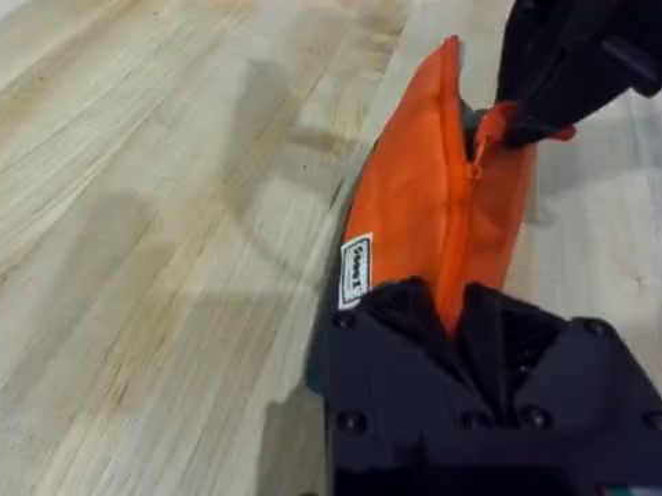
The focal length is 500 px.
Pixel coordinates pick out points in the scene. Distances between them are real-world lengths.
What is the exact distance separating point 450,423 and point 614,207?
0.344m

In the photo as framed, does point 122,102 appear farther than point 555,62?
Yes

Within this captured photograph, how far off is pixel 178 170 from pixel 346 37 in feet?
0.723

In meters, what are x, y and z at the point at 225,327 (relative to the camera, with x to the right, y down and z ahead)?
(-0.054, 0.041, 0.257)

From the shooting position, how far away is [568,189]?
1.265ft

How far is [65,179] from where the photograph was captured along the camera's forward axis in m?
0.290

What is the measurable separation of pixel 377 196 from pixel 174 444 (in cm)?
14.7

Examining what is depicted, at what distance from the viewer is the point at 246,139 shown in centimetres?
34.2

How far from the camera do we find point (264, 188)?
0.320 m

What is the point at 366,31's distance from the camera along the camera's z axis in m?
0.460

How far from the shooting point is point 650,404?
0.107 meters

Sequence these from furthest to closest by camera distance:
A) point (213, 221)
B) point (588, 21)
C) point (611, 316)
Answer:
point (611, 316), point (213, 221), point (588, 21)

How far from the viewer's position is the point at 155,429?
0.220 metres

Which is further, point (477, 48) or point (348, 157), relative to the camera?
point (477, 48)

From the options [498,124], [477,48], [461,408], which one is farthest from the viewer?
[477,48]

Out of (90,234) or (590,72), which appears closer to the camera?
(590,72)

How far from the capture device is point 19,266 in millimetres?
252

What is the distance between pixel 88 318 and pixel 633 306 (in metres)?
0.324

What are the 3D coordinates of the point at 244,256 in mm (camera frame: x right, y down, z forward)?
(-49, 5, 285)

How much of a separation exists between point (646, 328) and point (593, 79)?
0.205m

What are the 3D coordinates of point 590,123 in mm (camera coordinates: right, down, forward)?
(226, -109, 447)

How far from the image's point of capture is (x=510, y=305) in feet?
0.498

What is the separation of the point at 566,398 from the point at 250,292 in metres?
0.189
